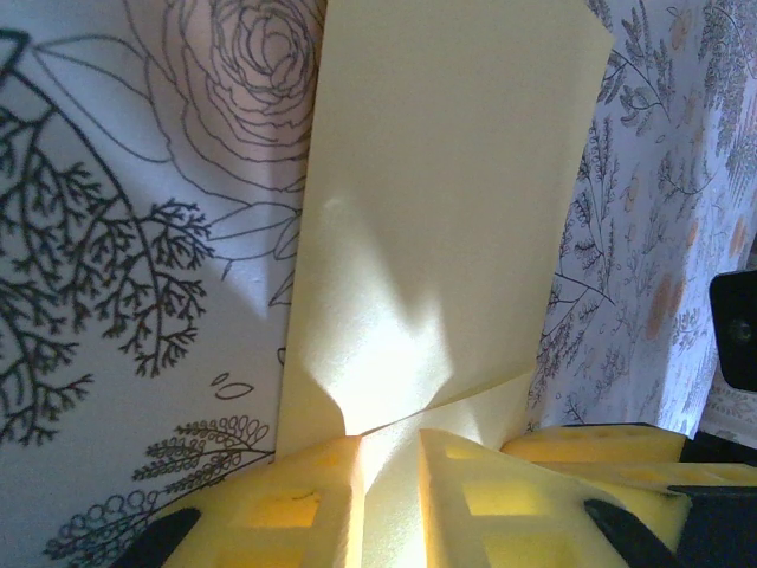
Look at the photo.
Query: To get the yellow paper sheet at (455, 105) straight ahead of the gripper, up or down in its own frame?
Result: up
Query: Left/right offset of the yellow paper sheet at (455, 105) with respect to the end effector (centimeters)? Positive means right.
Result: 1.3
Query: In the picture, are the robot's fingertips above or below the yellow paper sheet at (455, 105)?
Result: below
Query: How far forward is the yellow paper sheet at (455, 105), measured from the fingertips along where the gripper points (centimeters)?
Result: 2.9
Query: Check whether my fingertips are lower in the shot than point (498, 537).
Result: no
